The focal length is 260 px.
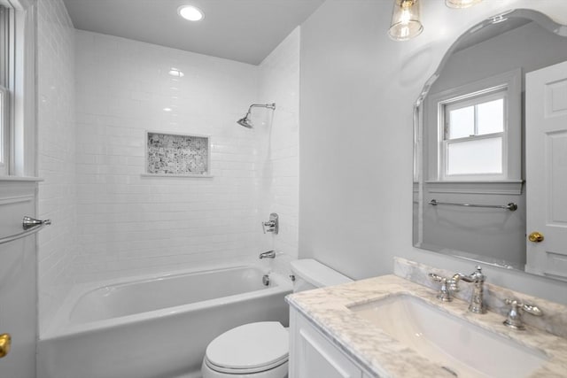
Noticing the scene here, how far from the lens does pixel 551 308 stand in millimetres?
749

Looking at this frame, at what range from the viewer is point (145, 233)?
2445mm

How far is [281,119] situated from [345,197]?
3.71ft

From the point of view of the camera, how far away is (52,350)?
1.42 meters

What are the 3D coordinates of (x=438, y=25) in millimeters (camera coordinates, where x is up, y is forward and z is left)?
(691, 1086, -652)

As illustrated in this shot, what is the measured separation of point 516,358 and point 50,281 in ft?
7.51

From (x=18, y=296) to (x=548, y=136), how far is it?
2163 millimetres

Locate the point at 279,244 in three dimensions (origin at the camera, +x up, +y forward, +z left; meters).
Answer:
(-0.53, 2.44, 0.04)

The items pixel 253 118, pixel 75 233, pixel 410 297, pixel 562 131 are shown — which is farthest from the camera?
pixel 253 118

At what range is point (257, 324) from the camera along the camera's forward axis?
64.9 inches

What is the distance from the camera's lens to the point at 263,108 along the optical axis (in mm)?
2750

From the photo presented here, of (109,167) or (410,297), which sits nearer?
(410,297)

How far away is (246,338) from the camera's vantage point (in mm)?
1495

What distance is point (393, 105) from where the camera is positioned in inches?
51.1

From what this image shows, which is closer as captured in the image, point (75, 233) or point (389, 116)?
point (389, 116)

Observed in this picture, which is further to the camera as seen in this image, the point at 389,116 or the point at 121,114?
the point at 121,114

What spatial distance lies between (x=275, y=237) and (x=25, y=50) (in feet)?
6.84

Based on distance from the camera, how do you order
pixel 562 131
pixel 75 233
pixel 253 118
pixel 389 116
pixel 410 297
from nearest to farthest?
pixel 562 131
pixel 410 297
pixel 389 116
pixel 75 233
pixel 253 118

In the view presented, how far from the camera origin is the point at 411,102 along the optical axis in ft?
3.96

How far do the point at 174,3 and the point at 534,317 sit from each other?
256 centimetres

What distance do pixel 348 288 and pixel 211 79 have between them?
247cm

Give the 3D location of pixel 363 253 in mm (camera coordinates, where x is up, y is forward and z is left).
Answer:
(-371, 1476, -460)

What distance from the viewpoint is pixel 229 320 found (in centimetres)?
183
